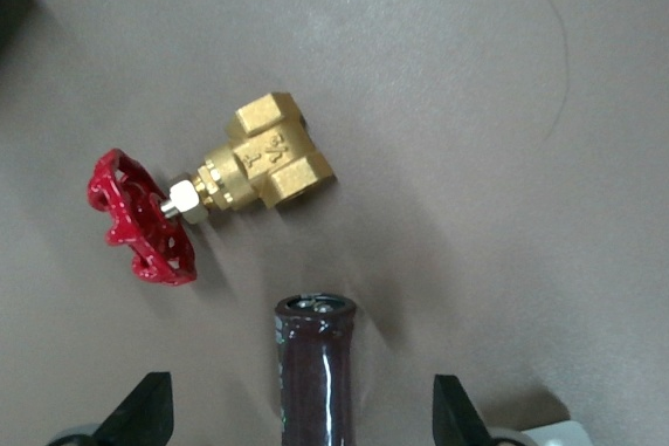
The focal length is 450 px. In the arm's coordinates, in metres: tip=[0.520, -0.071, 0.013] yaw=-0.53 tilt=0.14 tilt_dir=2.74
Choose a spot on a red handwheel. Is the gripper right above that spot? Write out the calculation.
Red handwheel: pixel (132, 211)
Spot straight below the gripper: (302, 400)
Gap right in the picture ≈ -0.050 m
Gap up in the picture ≈ 0.070 m
Picture right, in the arm's axes = (cos(yaw), sin(yaw)) = (cos(-0.53), sin(-0.53)) = (0.863, -0.506)
Picture up, in the arm's axes = (-sin(yaw), cos(yaw)) = (0.506, 0.863)
Move = gap right × picture right + gap up × picture up = -0.050 × (0.863, -0.506) + 0.070 × (0.506, 0.863) = (-0.008, 0.086) m
Goal = tip + move = (0.520, -0.071) + (-0.008, 0.086) = (0.512, 0.015) m
Distance to move = √((-0.008)² + 0.086²) = 0.086 m
Lined up (within 0.02 m)? 0.086 ≥ 0.02, so no
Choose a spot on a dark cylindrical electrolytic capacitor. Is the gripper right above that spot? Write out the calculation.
Dark cylindrical electrolytic capacitor: pixel (318, 388)
Spot straight below the gripper: (302, 400)
Gap right in the picture ≈ 0.006 m
Gap up in the picture ≈ 0.007 m
Picture right, in the arm's axes = (cos(yaw), sin(yaw)) = (cos(-0.53), sin(-0.53)) = (0.863, -0.506)
Picture up, in the arm's axes = (-sin(yaw), cos(yaw)) = (0.506, 0.863)
Move = gap right × picture right + gap up × picture up = 0.006 × (0.863, -0.506) + 0.007 × (0.506, 0.863) = (0.009, 0.003) m
Goal = tip + move = (0.520, -0.071) + (0.009, 0.003) = (0.529, -0.068) m
Distance to move = √(0.009² + 0.003²) = 0.009 m
Lined up (within 0.02 m)? 0.009 < 0.02, so yes
